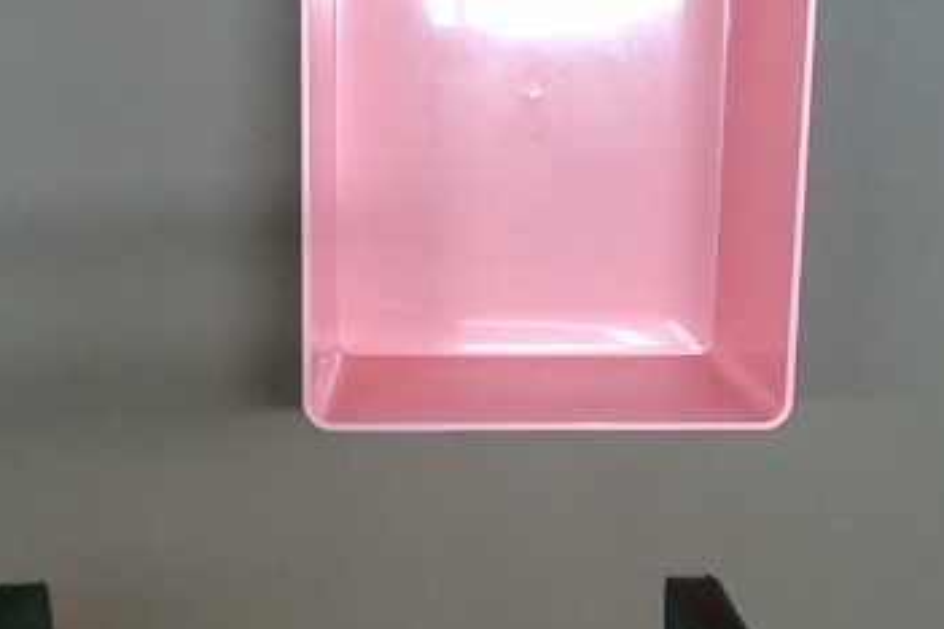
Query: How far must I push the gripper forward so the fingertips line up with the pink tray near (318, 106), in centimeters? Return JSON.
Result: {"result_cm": 36.0}
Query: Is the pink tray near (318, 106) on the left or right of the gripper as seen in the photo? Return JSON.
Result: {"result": "left"}
